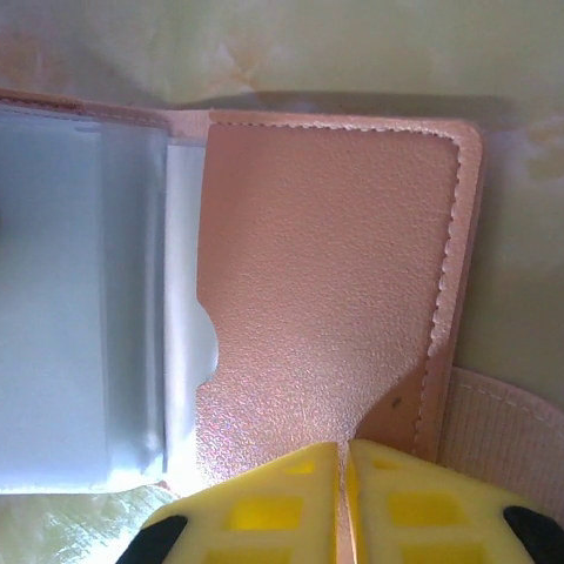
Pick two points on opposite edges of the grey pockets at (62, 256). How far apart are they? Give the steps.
Actual size ≈ 9.4 cm
Edge pixels: (62, 115), (62, 490)
Size in the image = 490 - 115 = 375 px
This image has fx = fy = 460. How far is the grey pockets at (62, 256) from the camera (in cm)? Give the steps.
Depth = focal length × actual size / size in the image = 460 × 9.4 / 375 = 11.5 cm
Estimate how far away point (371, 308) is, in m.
0.085
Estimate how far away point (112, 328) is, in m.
0.111
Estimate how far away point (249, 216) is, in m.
0.095
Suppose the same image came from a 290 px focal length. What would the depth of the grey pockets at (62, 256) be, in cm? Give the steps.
Depth = focal length × actual size / size in the image = 290 × 9.4 / 375 = 7.3 cm
